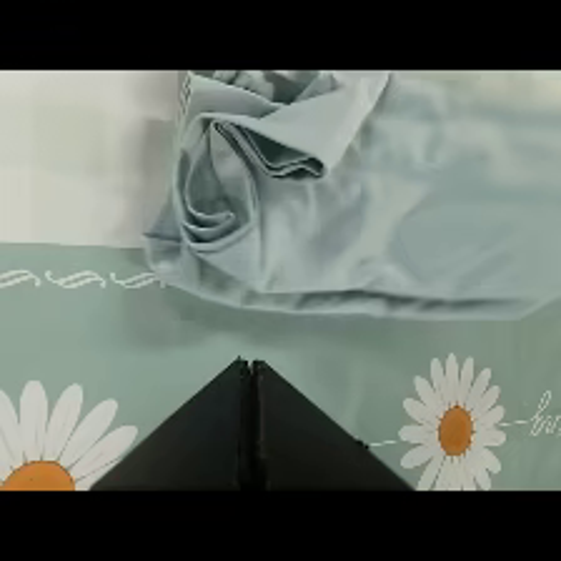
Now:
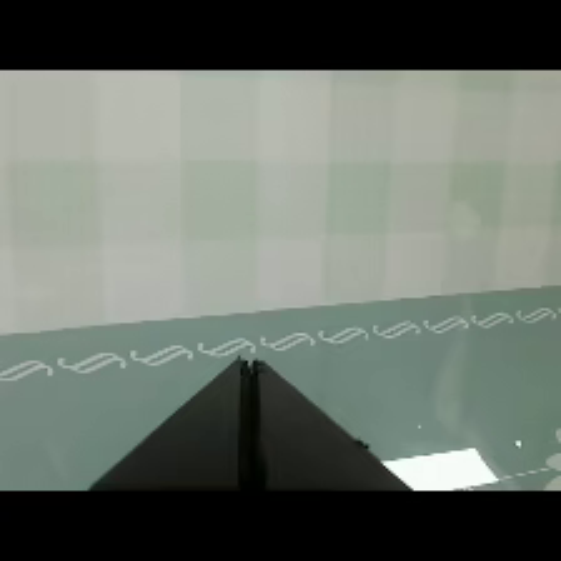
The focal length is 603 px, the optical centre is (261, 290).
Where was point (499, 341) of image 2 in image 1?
[340, 303]
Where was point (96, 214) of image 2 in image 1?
out of view
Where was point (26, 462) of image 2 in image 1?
out of view
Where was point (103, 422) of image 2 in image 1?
out of view
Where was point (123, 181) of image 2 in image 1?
out of view
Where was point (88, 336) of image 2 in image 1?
out of view
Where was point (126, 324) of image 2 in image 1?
out of view
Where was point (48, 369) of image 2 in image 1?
out of view
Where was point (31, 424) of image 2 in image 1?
out of view
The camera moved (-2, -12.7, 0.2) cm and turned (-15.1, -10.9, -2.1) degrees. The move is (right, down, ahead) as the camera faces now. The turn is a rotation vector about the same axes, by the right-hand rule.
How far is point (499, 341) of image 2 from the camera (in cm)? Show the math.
Same point in image 1: (340, 303)
Lens distortion: small
With the camera's turn undone = (340, 303) rotated by (15.1, 10.9, 2.1) degrees = (469, 143)
Parallax in y = 143 - 341 = -198 px
Pixels from centre = 143 - 290 = -147 px
Depth = (focal length * move down - pixels from centre * move ahead) / parallax = (603 * (-12.7) - (-147) * 0.2) / (-198) = (-7658.1 - (-29.4)) / (-198) = -7628.7 / (-198) = 38.5 cm
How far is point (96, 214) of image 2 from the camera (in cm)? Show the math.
Same point in image 1: out of view, so can't triangulate
Estimated depth ~ 28.2 cm
